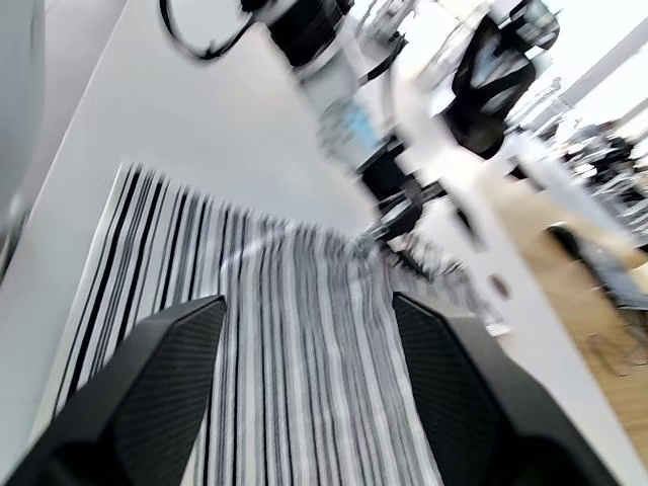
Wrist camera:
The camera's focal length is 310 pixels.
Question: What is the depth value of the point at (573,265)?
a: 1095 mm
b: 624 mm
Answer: b

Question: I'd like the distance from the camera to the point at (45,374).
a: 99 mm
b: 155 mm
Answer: b

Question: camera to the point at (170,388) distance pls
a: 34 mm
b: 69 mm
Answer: b

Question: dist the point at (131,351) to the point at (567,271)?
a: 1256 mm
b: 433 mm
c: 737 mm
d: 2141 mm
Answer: c

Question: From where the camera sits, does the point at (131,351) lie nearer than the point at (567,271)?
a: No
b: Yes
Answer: b

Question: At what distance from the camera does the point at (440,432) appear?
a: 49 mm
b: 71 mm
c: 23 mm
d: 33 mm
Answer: b

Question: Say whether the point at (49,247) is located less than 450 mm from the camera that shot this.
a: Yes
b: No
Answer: a

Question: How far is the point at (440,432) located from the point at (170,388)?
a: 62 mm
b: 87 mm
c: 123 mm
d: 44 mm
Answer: a

